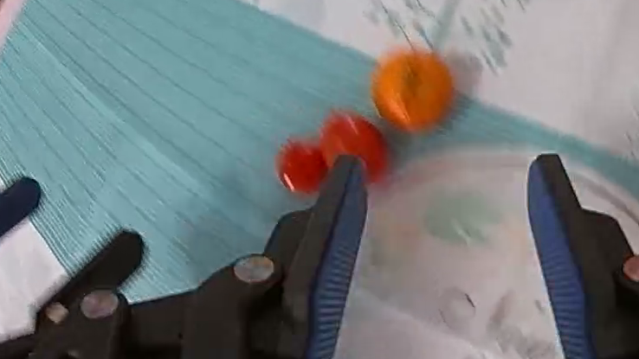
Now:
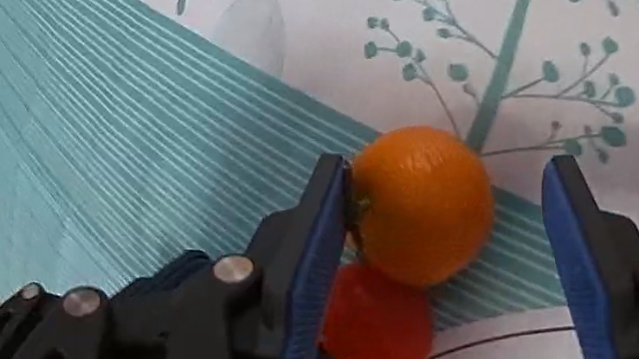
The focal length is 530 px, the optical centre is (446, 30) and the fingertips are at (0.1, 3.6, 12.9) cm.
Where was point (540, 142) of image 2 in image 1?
[462, 60]
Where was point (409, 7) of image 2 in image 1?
out of view
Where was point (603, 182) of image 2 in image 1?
[493, 83]
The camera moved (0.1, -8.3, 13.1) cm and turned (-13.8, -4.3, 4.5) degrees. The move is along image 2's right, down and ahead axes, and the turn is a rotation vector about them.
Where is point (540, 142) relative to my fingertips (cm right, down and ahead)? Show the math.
Same point in image 1: (462, 60)
Lens distortion: small
Corrected for the turn = (462, 60) rotated by (13.8, 4.3, -4.5) degrees = (500, -72)
Shift in y = -72 - 142 = -214 px
Pixels from centre = -72 - 30 = -102 px
Depth = (focal length * move down - pixels from centre * move ahead) / shift = (530 * (-8.3) - (-102) * 13.1) / (-214) = (-4399 - (-1336.2)) / (-214) = -3062.8 / (-214) = 14.3 cm
Right of the camera = (x - centre x) * depth / focal length = (540 - 446) * 14.3 / 530 = 2.5 cm
Down from the camera = (y - centre y) * depth / focal length = (142 - 30) * 14.3 / 530 = 3.0 cm
Offset = (right, down, depth) - fingertips = (2.5, 3.0, 14.3) - (0.1, 3.6, 12.9) = (2.4, -0.6, 1.4) cm
Between the fingers? maybe
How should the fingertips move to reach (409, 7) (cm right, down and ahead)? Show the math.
Same point in image 1: out of view, so can't triangulate
Depth: about 16.2 cm
Right of the camera = (x - centre x) * depth / focal length = (409 - 446) * 16.2 / 530 = -1.1 cm
Down from the camera = (y - centre y) * depth / focal length = (7 - 30) * 16.2 / 530 = -0.7 cm
Offset = (right, down, depth) - fingertips = (-1.1, -0.7, 16.2) - (0.1, 3.6, 12.9) = (-1.2, -4.3, 3.3) cm
Between the fingers? no
